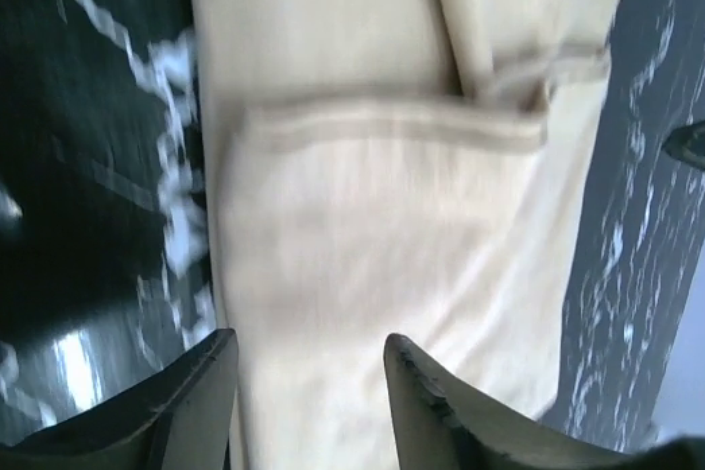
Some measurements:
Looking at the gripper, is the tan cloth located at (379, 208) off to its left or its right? Right
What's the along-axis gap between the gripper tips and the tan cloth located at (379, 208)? 65mm
